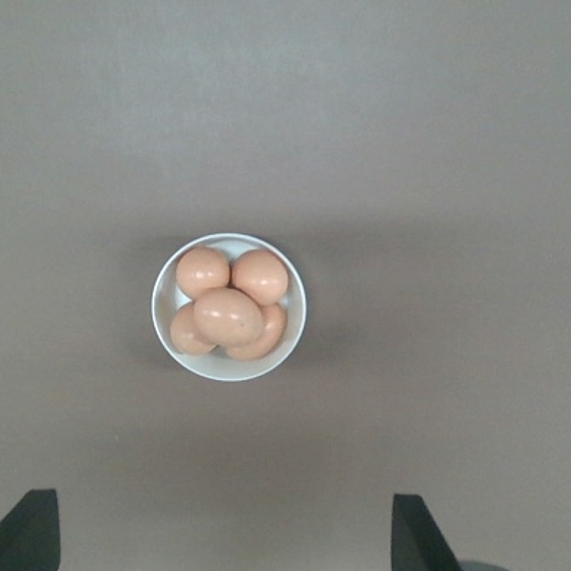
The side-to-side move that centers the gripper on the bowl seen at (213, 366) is 1.2 inches left.
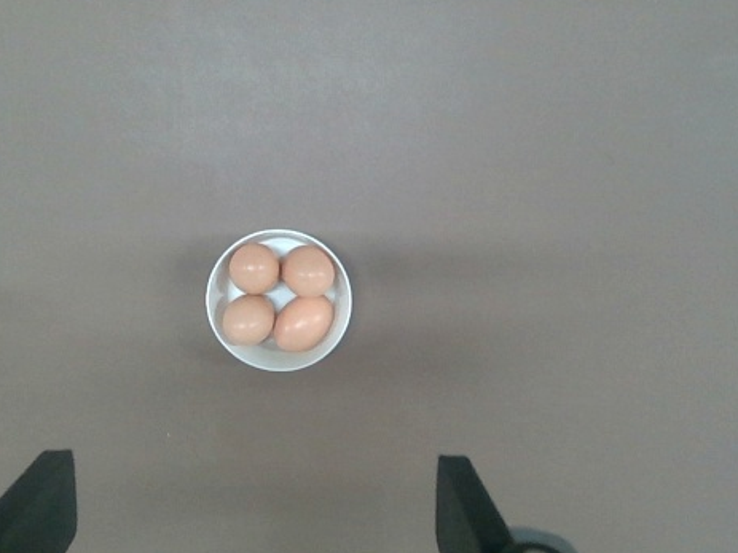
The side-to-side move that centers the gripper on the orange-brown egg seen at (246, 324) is 1.2 inches left.
